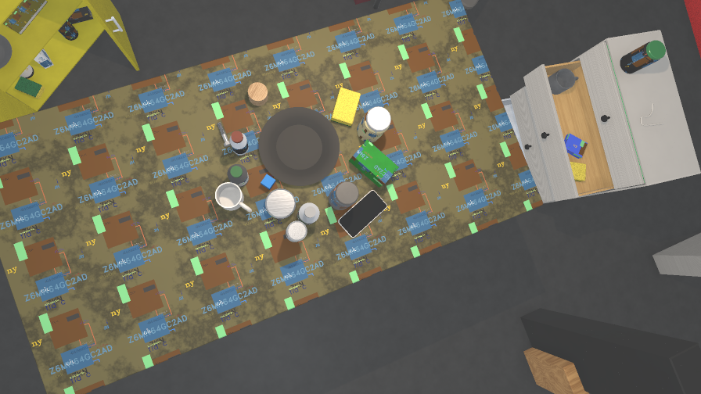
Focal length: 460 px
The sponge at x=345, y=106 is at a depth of one hundred thirty-five centimetres.
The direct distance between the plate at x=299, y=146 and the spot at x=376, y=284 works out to one hundred fifteen centimetres.
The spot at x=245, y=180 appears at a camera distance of one hundred twenty-four centimetres.
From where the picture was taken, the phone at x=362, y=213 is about one hundred thirty-four centimetres away.
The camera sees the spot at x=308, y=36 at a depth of one hundred thirty-nine centimetres.
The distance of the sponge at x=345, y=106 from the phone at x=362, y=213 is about thirty-two centimetres.
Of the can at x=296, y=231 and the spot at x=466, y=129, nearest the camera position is the can at x=296, y=231.
